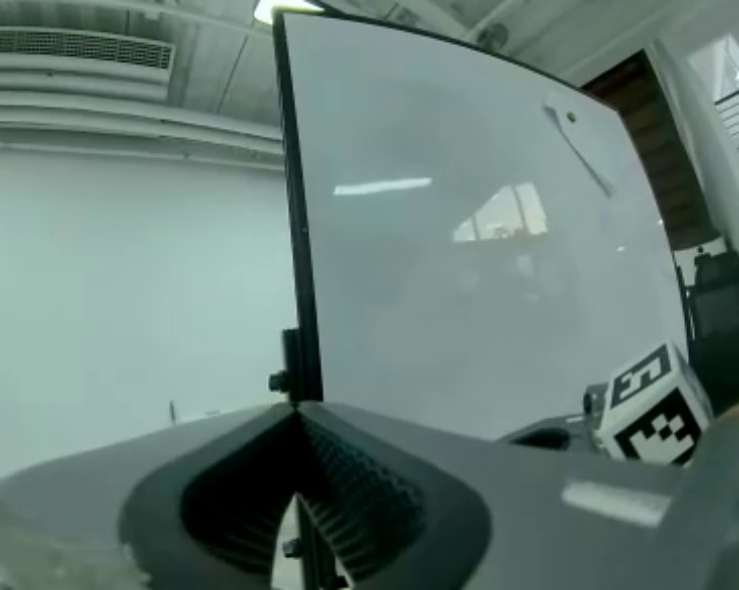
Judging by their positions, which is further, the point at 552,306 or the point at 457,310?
the point at 552,306

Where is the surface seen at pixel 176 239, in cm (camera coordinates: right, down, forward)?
(-136.5, -37.3, 185.7)

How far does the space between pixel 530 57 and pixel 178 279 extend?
3.053 m

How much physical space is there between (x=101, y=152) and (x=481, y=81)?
241.1 cm

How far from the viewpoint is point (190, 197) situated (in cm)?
193.2

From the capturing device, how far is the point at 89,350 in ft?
4.814

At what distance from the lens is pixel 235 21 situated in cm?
118.7

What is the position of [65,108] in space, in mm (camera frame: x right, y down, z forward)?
(-1872, -1161, 1067)

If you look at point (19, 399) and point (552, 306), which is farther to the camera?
point (19, 399)

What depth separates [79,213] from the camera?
144.3 cm

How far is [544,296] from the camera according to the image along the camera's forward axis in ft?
1.691

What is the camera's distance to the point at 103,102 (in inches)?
44.69

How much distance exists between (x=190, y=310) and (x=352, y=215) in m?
1.928

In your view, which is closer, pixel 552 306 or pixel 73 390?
pixel 552 306

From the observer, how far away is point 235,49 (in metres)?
1.370

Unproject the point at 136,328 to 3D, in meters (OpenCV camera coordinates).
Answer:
(-1.522, 0.282, 1.659)

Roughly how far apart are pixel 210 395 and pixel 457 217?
2034 mm

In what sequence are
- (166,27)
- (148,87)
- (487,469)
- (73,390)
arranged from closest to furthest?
(487,469) → (166,27) → (148,87) → (73,390)

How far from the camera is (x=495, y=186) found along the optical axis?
1.653ft

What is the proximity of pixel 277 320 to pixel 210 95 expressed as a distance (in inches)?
69.90

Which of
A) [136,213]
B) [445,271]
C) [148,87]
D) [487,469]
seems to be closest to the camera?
[487,469]

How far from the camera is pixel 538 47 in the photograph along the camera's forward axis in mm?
1741

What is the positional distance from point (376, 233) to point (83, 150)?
243.3 cm
